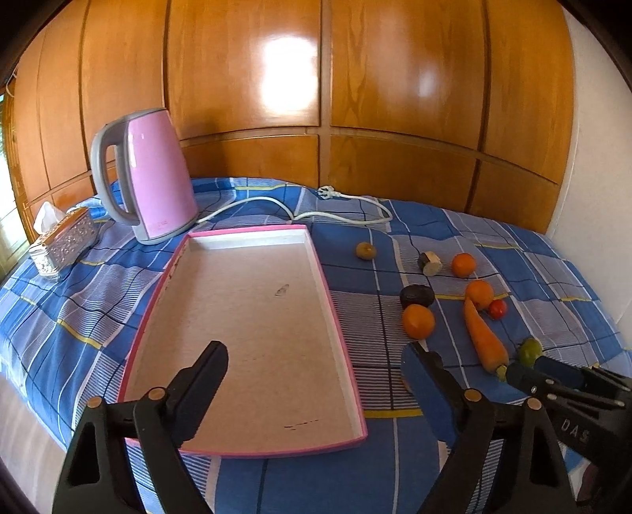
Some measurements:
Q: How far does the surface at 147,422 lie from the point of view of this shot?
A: approximately 5.0 cm
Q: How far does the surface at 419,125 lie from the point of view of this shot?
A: approximately 42.4 cm
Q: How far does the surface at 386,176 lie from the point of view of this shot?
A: approximately 50.8 cm
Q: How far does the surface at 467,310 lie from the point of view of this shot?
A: approximately 24.3 cm
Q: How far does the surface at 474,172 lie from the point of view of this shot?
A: approximately 46.9 cm
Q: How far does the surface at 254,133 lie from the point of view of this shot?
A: approximately 46.8 cm
